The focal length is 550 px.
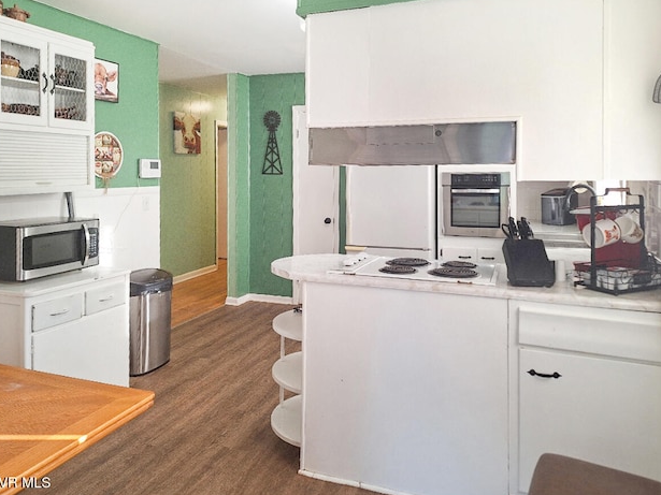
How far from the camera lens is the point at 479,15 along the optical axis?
2373 millimetres

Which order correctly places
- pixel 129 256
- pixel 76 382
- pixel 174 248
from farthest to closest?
pixel 174 248
pixel 129 256
pixel 76 382

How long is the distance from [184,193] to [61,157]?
3984 mm

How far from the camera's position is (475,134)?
8.03ft

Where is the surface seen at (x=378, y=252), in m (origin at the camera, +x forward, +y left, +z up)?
(4.61, -0.40, -0.04)

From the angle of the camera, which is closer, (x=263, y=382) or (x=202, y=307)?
(x=263, y=382)

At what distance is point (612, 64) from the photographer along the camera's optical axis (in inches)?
86.3

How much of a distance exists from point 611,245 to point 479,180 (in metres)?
1.91

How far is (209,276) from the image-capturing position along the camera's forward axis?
7771 millimetres

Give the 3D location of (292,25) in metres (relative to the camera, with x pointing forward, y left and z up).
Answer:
(4.11, 0.28, 1.65)

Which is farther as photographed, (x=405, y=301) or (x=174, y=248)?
(x=174, y=248)

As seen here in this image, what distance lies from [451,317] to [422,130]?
87 centimetres

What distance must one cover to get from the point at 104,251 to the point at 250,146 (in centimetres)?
231

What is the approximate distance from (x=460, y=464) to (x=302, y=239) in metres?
3.75

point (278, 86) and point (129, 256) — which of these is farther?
point (278, 86)

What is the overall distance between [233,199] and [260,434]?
3425mm

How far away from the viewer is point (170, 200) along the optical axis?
23.0 ft

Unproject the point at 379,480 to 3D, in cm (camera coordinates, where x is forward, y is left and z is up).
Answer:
(245, -22, -103)

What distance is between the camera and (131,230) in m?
4.46

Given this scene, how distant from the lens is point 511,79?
2337 mm

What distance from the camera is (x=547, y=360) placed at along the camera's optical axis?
2155 millimetres

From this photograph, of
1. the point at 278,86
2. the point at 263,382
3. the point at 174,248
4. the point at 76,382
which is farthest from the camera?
the point at 174,248

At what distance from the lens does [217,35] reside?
4399 millimetres
